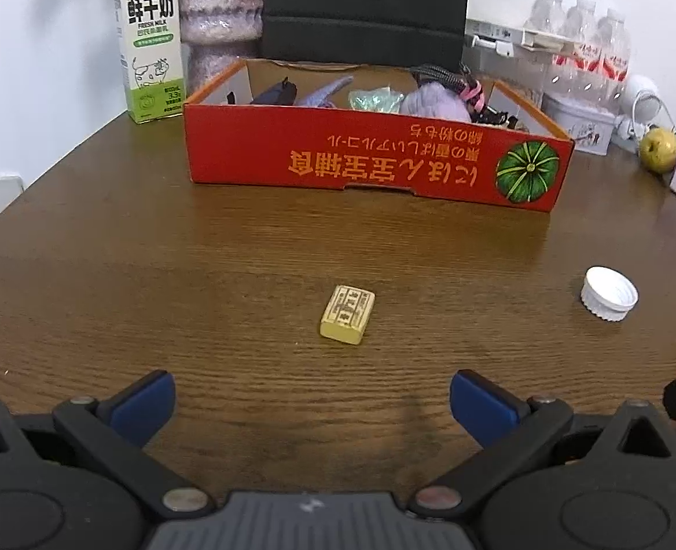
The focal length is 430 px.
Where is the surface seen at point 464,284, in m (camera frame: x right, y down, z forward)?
(0.080, 0.006, 0.267)

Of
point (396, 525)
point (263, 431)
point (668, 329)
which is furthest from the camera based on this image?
point (668, 329)

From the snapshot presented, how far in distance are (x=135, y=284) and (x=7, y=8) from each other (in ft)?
2.40

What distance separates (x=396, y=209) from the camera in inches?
13.29

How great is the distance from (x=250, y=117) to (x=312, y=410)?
22.9 centimetres

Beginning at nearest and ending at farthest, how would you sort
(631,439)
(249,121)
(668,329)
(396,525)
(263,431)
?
1. (396,525)
2. (631,439)
3. (263,431)
4. (668,329)
5. (249,121)

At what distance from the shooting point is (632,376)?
0.681ft

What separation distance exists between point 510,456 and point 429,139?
288 mm

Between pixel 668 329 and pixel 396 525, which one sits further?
pixel 668 329

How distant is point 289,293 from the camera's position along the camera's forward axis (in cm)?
25.0

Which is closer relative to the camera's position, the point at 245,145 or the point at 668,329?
the point at 668,329

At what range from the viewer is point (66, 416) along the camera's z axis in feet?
0.26

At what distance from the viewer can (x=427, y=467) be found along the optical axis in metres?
0.17

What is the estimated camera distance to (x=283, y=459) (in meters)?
0.17

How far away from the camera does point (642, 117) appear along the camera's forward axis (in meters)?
0.56

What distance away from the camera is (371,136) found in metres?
0.32

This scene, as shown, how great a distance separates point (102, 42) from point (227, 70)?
352 millimetres

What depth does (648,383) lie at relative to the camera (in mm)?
203

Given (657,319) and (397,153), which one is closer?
(657,319)

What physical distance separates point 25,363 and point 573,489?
0.24 metres

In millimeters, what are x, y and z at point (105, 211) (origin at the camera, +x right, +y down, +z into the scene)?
(-190, -51, 314)

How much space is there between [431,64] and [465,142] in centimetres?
23.6

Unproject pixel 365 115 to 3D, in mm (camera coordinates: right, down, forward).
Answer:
(22, -120, 311)
